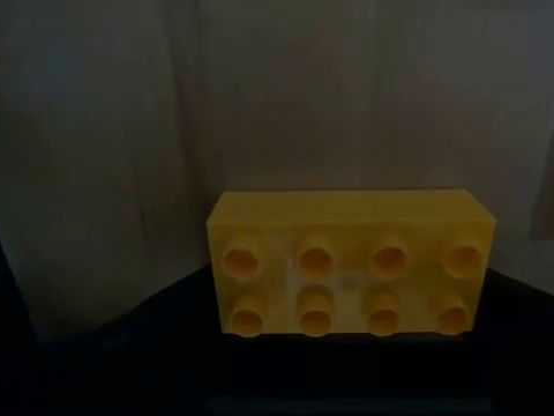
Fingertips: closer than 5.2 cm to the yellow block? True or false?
true
